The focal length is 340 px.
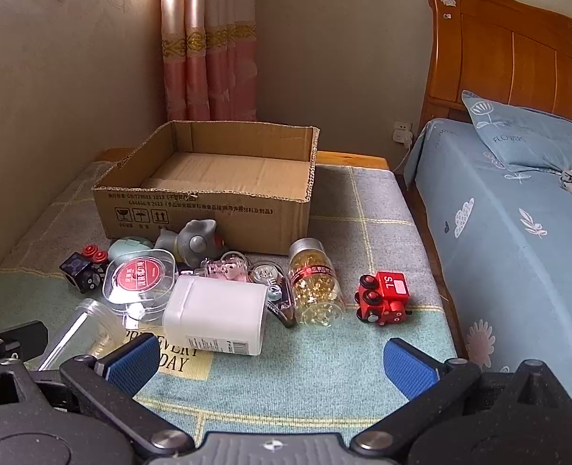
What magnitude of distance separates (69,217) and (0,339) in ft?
1.26

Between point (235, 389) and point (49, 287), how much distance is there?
0.838ft

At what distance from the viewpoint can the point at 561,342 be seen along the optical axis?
44.2 centimetres

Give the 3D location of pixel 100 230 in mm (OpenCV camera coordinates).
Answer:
(-245, -6, 416)

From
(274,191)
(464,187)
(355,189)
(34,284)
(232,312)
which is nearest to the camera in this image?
(232,312)

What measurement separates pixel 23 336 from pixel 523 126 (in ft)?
4.89

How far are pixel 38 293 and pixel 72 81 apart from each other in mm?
392

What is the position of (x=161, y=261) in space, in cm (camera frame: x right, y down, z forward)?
(-12.2, 2.7, 32.7)

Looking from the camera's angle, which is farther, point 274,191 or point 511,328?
point 511,328

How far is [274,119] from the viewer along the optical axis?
5.065ft

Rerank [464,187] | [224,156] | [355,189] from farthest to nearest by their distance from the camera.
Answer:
[464,187] → [224,156] → [355,189]

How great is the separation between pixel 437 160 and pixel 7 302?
1.26m

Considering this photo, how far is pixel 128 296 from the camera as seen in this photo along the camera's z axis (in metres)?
0.29

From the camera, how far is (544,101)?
3.782 feet

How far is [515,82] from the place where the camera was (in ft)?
3.75

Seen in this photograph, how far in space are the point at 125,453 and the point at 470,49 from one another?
154.2cm

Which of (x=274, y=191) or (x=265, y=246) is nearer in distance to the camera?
(x=265, y=246)

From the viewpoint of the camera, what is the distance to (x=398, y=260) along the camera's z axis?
40.2cm

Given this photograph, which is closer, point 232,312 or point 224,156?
point 232,312

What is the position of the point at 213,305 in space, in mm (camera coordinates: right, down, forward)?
(-61, 61, 282)

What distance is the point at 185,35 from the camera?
2.429 ft

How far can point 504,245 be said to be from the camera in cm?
69.1

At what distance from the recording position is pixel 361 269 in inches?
15.26
